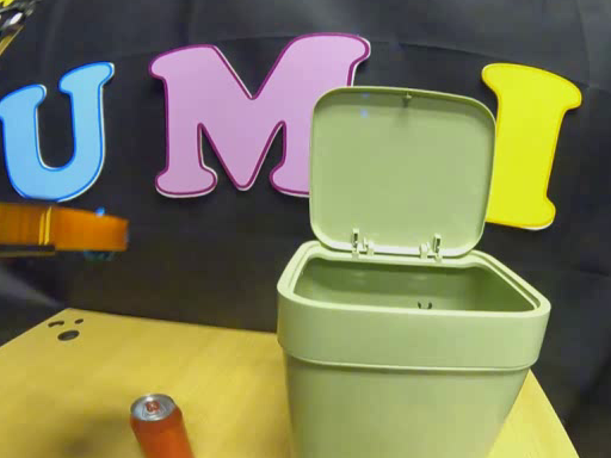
1. Is the pop can at (161, 434) less than 80 centimeters out from the lens?
A: Yes
B: No
A
2. Who is nearer to the camera, the spot at (338, 419) or the spot at (374, 167)?
A: the spot at (374, 167)
B: the spot at (338, 419)
B
3. Compute the depth of the spot at (460, 149) in camera coordinates.
A: 37.7 centimeters
B: 70.3 centimeters
A
4. What depth does the camera see the spot at (458, 63) at?
A: 99.8 centimeters
B: 49.3 centimeters
B
5. Range to the spot at (218, 223)?
A: 39.7 centimeters
B: 65.9 centimeters
B
